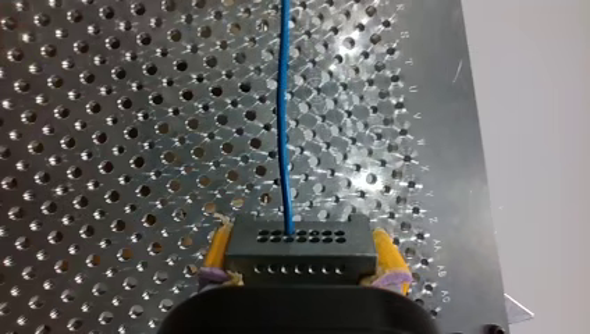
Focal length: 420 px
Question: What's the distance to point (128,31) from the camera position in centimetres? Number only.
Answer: 27.9

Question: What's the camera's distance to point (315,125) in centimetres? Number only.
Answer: 30.1

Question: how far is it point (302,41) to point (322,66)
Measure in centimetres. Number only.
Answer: 2.2

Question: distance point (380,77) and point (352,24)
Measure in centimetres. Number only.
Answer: 4.3

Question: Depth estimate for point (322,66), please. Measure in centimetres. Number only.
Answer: 30.1

